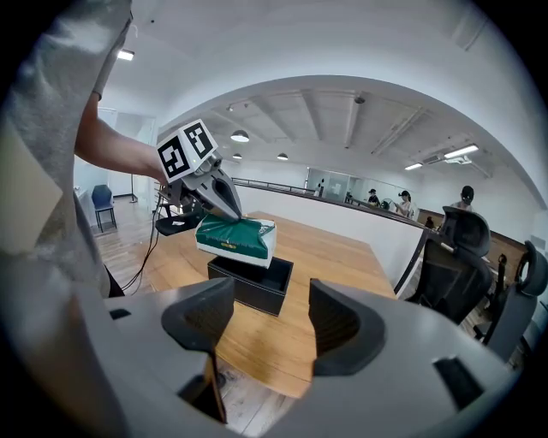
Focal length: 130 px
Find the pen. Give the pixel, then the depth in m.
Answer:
pen not found
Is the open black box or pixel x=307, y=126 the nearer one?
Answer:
the open black box
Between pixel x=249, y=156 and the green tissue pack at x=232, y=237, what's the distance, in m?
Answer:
7.58m
